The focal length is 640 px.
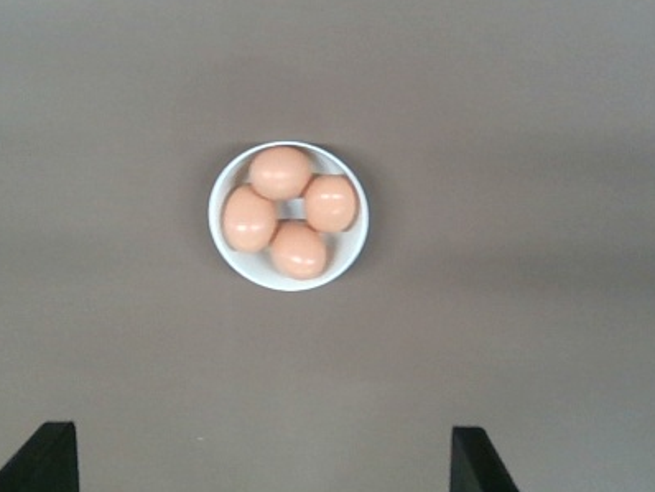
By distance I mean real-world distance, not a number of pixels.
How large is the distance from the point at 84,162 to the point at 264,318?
0.201 metres

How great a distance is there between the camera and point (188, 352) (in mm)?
580

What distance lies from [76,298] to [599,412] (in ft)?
1.578

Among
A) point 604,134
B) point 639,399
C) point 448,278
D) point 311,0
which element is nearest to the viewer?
point 311,0

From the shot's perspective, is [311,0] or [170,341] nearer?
[311,0]

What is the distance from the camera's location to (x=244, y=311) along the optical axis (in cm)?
56.3

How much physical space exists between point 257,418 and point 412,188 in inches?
10.35

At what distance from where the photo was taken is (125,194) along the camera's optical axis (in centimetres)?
52.5

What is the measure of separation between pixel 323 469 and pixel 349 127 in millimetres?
333

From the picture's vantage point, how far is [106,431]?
61.6 cm

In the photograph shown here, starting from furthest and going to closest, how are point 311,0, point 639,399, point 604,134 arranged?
point 639,399 → point 604,134 → point 311,0

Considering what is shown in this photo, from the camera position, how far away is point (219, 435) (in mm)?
613

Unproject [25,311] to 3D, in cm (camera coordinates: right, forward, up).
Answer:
(-27.3, 57.0, -5.9)

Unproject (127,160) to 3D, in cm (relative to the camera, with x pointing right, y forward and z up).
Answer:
(-16.4, 51.4, 7.0)

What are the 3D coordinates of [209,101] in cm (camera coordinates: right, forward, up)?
(-9.3, 49.3, 11.4)

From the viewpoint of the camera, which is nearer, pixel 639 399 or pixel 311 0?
pixel 311 0

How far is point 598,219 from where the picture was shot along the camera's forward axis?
20.45 inches

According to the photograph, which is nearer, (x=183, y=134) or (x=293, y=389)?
(x=183, y=134)

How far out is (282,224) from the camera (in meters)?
0.497

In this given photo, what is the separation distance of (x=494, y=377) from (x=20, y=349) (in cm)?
43.3

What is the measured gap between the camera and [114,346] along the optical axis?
580 millimetres

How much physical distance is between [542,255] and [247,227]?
24.5 centimetres

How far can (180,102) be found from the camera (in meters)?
0.494
